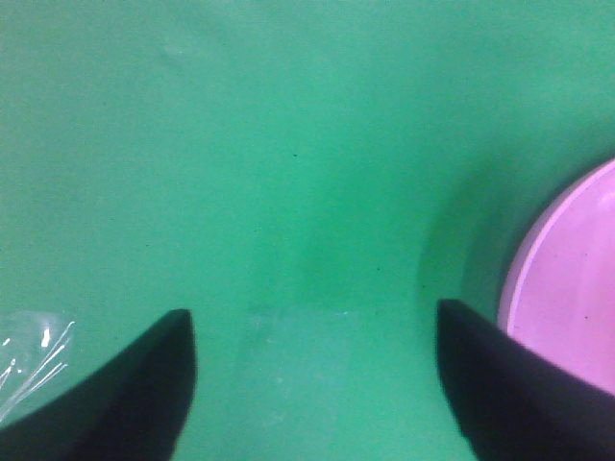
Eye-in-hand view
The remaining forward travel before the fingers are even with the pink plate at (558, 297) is 11.4 centimetres.
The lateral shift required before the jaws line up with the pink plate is 13.2 centimetres right.
